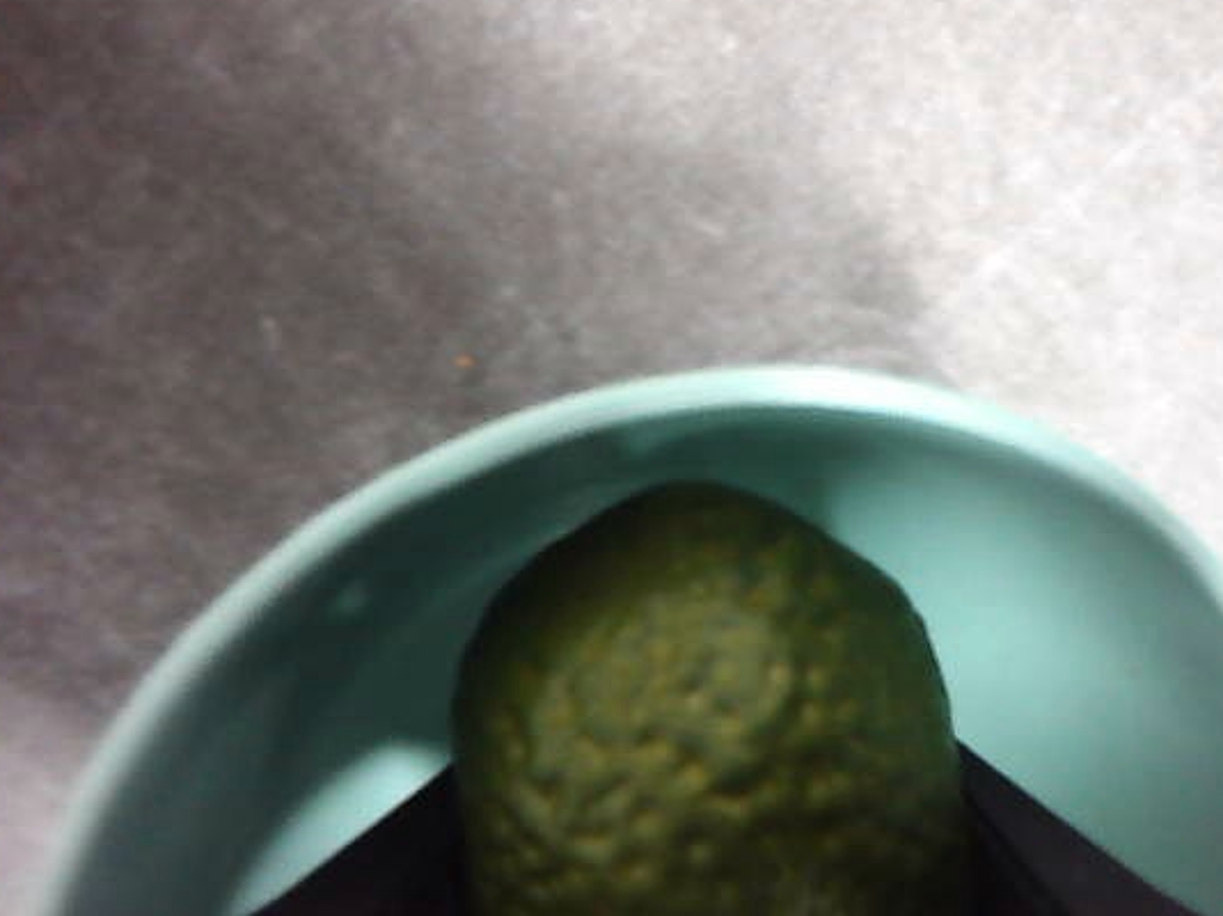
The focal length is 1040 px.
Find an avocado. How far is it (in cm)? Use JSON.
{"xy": [711, 807], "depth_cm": 8.6}
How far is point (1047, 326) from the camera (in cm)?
15.3
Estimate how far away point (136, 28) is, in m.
0.12
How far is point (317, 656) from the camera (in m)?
0.13
